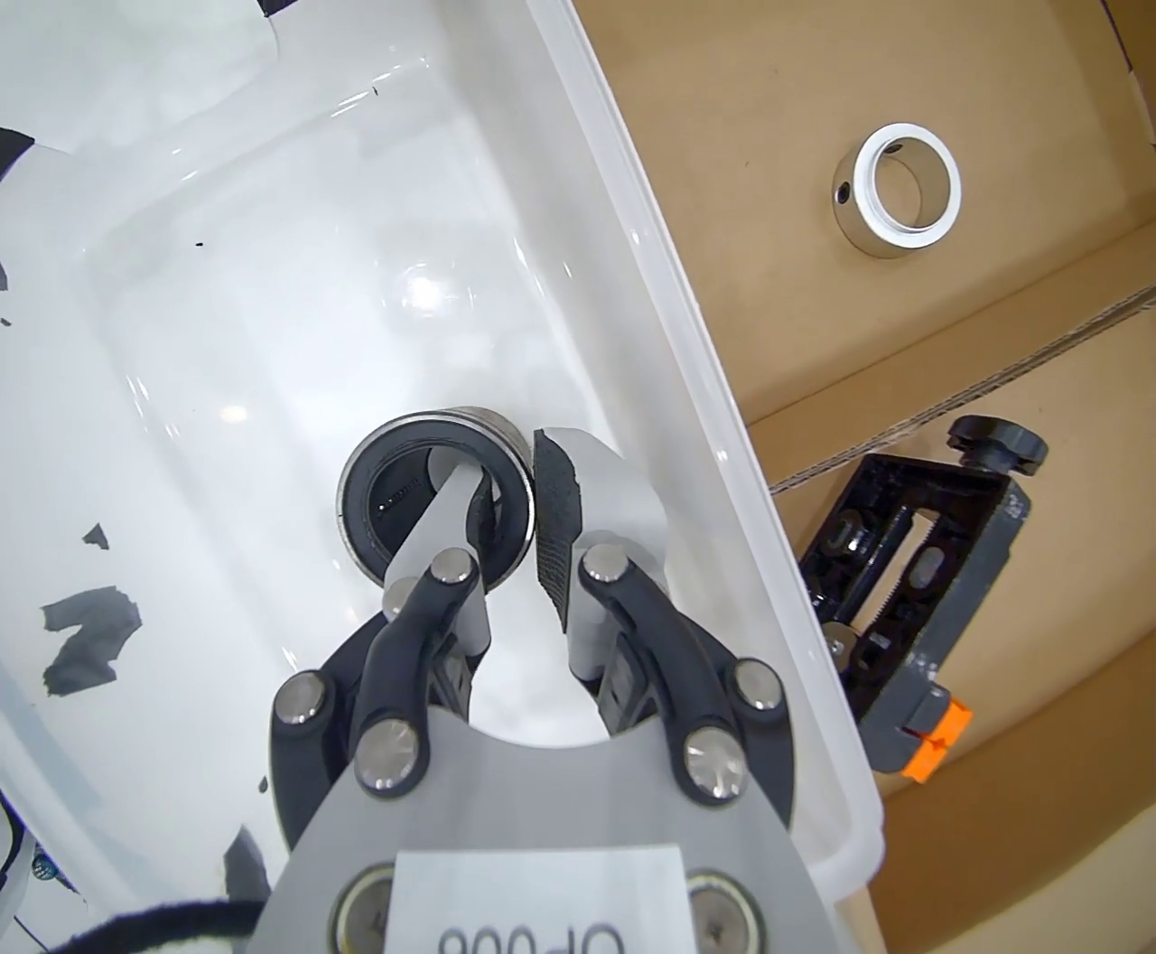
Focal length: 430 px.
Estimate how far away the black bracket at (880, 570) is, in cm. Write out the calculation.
Physical size ≈ 6.2 cm
Edge pixels: (811, 543), (976, 609)
Size in the image = √((976 - 811)² + (609 - 543)²) = 178 px
Distance from the camera = focal length · physical size / size in the image = 430 · 6.2 / 178 = 15.0 cm
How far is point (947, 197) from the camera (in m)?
0.159
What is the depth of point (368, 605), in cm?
18.7
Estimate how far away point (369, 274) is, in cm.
16.8
